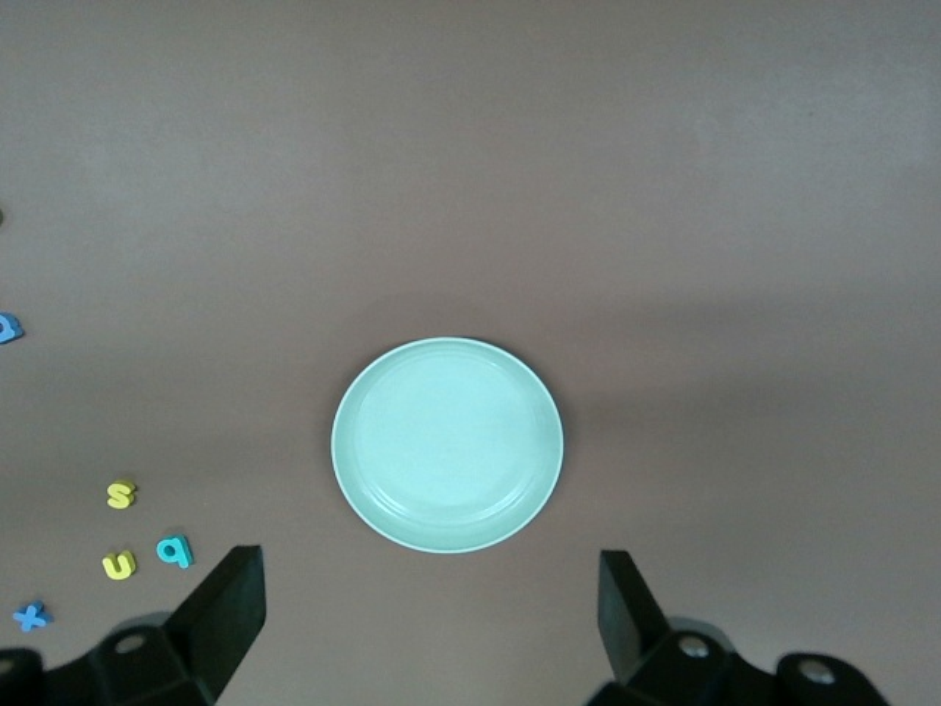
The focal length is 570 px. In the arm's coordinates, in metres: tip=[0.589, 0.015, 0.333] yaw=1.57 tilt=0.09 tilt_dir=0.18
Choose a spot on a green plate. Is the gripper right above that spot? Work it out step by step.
Green plate: pixel (446, 444)
Where the gripper would land: (450, 347)
Gap right in the picture ≈ -0.007 m
Gap up in the picture ≈ -0.091 m
Picture right, in the arm's axes = (cos(yaw), sin(yaw)) = (cos(1.57), sin(1.57)) = (0.001, 1.000)
Picture up, in the arm's axes = (-sin(yaw), cos(yaw)) = (-1.000, 0.001)
Move = gap right × picture right + gap up × picture up = -0.007 × (0.001, 1.000) + (-0.091) × (-1.000, 0.001) = (0.091, -0.007) m
Target = tip + move = (0.589, 0.015) + (0.091, -0.007) = (0.680, 0.008) m
Distance to move = √(0.091² + (-0.007)²) = 0.091 m
Lined up (within 0.02 m)? 0.091 ≥ 0.02, so no
